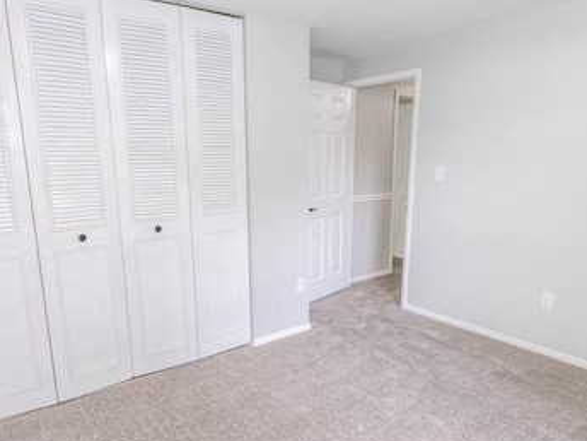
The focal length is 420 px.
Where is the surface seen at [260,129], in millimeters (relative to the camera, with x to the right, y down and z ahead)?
(-244, -616, 2941)

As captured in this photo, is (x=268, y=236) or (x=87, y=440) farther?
(x=268, y=236)

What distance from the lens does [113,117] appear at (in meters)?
2.38

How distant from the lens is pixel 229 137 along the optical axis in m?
2.83

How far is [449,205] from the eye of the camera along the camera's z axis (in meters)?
3.52

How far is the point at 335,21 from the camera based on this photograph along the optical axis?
3.03m

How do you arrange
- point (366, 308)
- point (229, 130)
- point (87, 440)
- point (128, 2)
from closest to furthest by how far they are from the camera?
1. point (87, 440)
2. point (128, 2)
3. point (229, 130)
4. point (366, 308)

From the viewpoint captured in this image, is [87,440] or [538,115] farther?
[538,115]

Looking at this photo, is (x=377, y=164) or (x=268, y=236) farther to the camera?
(x=377, y=164)

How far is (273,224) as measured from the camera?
3111mm

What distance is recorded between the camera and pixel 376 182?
4714 millimetres

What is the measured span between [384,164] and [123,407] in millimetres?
3618

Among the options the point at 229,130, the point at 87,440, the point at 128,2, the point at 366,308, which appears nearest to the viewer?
the point at 87,440

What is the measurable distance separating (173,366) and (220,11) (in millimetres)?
2331

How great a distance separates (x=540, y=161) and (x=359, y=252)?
211cm

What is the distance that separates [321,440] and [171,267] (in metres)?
1.39

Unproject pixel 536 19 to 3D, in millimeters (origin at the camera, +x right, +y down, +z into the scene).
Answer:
(1564, -1282, 2932)

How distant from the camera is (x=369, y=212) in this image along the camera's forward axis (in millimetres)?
4711

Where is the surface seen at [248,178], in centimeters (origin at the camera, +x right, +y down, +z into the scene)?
(-33, -28, 294)

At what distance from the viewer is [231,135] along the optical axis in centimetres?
283

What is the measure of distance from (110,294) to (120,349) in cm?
36

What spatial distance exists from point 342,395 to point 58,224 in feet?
6.21

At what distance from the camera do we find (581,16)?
2.74 metres
